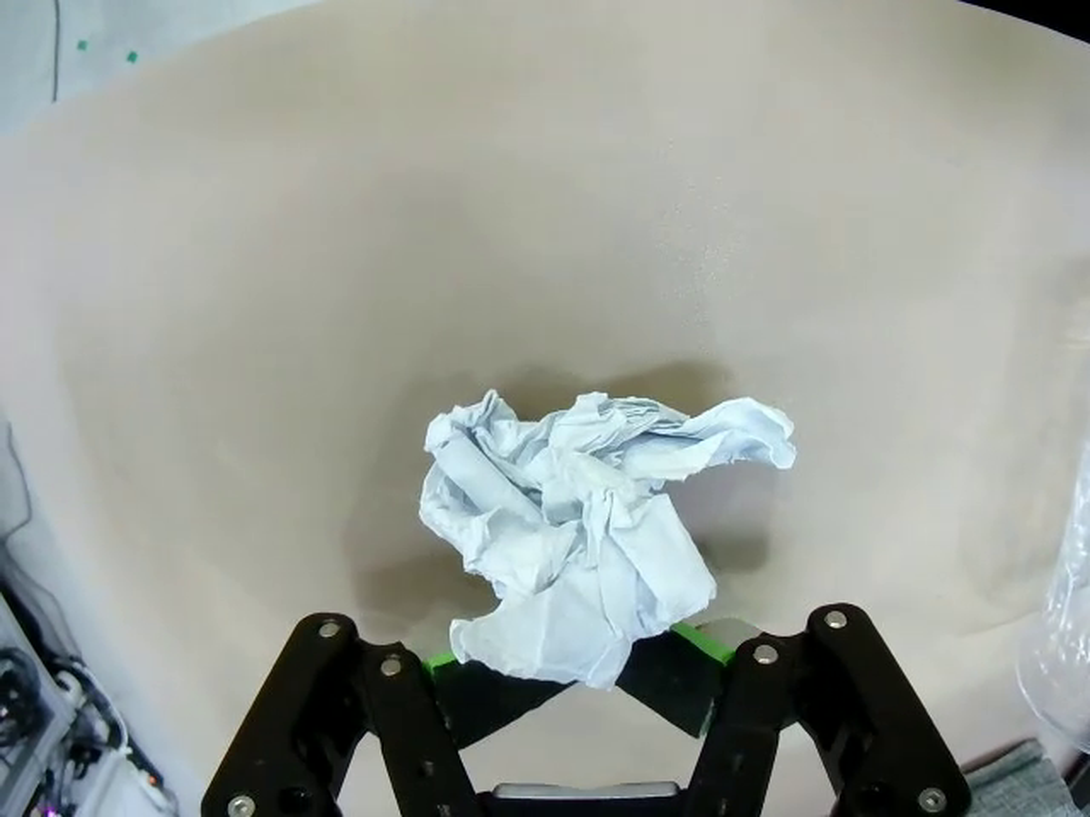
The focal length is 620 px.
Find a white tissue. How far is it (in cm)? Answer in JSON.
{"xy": [550, 506], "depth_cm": 11.0}
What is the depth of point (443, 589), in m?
0.138
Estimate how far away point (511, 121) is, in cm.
10.1
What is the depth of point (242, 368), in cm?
11.5
